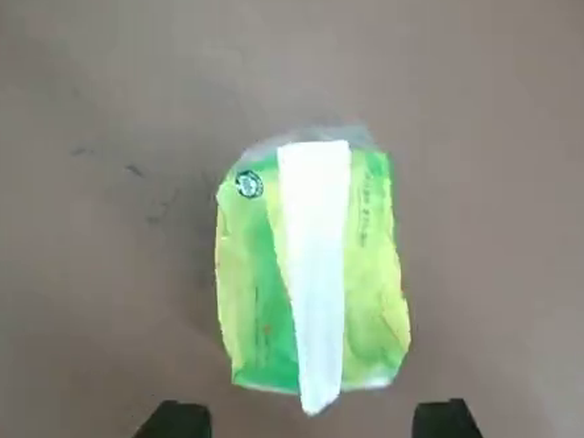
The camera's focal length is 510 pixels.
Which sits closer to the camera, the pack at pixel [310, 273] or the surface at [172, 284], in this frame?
The pack at pixel [310, 273]
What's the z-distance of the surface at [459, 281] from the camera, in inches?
12.6 in
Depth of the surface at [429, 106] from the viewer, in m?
0.310 m
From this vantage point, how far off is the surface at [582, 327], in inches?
12.7 in
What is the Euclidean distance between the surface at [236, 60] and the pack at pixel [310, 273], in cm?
13.7 cm
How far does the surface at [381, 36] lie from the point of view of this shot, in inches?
12.1 in
